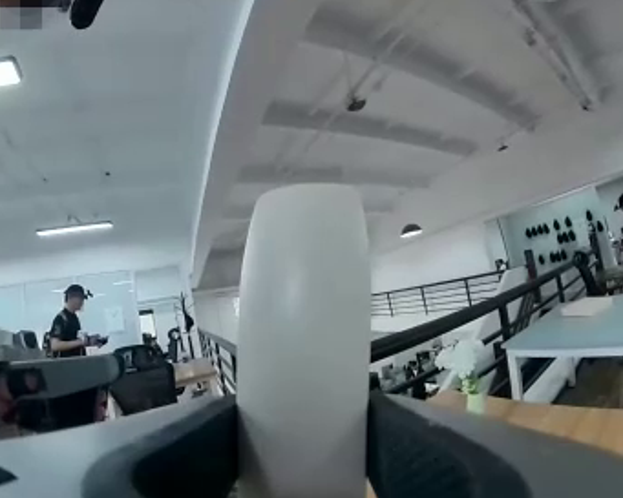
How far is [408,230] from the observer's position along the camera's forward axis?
6265mm

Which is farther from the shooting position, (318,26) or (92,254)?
(92,254)

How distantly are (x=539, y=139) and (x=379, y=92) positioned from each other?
12.911 ft

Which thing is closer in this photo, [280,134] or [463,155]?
[280,134]

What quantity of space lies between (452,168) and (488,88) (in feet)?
10.54

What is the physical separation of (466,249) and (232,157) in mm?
6589

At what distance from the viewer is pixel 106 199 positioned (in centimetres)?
425.4

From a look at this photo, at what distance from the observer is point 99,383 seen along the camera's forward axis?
0.19m

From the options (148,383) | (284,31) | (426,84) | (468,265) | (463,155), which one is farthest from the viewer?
(468,265)

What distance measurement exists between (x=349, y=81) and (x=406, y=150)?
2.60 meters

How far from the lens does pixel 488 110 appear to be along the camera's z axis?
3.73 meters

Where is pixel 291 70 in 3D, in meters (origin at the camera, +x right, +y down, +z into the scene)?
(-0.213, -2.004, 2.795)

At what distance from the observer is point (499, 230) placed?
636.3 centimetres

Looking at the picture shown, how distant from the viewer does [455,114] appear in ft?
13.70

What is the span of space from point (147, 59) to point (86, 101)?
2.922 feet

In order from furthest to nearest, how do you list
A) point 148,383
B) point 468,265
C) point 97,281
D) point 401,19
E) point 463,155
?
point 468,265 > point 463,155 > point 97,281 > point 401,19 > point 148,383

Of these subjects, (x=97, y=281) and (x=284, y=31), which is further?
(x=97, y=281)

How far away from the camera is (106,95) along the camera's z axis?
231.9cm

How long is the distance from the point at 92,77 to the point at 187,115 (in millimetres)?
1185

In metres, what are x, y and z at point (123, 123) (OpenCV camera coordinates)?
(-2.253, -1.551, 2.791)

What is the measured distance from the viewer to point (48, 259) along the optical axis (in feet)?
12.88

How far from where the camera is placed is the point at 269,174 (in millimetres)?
5046

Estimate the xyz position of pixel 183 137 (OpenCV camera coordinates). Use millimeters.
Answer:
(-1714, -1523, 3400)
